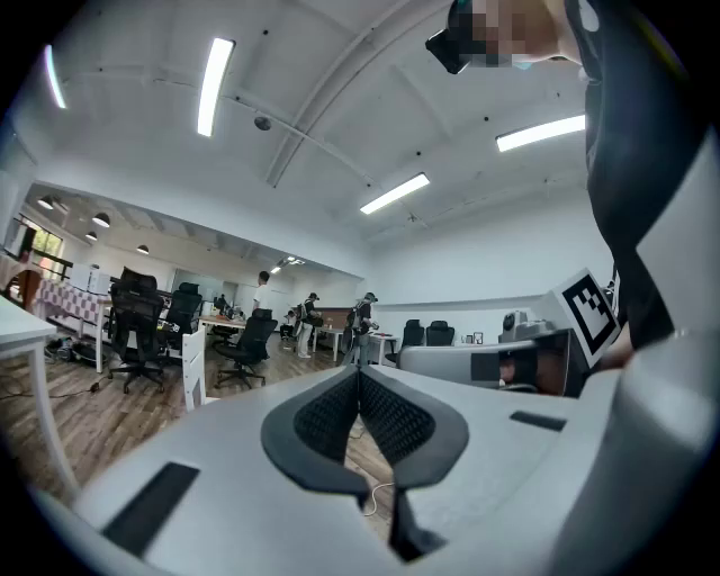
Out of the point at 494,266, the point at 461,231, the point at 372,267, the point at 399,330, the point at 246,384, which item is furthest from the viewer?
the point at 372,267

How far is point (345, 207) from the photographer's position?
11.543ft

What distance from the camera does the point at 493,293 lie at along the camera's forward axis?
2301 mm

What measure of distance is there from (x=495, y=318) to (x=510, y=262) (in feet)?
3.108

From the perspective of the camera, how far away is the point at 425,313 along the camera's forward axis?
3.134 meters

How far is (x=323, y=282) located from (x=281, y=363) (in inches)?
129.93

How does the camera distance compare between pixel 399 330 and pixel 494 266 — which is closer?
pixel 494 266

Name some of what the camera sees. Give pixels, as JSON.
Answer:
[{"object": "chair", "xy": [194, 368]}]

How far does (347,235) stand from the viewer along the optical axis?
404.6cm

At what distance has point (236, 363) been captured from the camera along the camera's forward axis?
1775mm

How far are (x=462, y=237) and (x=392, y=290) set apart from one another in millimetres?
1835

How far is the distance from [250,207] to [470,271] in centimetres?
408.5

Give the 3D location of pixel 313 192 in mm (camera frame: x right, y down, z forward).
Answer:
(-893, -1909, 3184)

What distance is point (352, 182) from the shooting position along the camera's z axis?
283.2 cm

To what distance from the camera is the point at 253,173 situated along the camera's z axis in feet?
8.490

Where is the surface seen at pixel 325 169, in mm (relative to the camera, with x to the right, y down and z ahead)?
(-538, -2025, 2588)

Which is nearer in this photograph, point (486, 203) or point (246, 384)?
point (246, 384)

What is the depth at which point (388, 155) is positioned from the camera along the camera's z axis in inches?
85.53
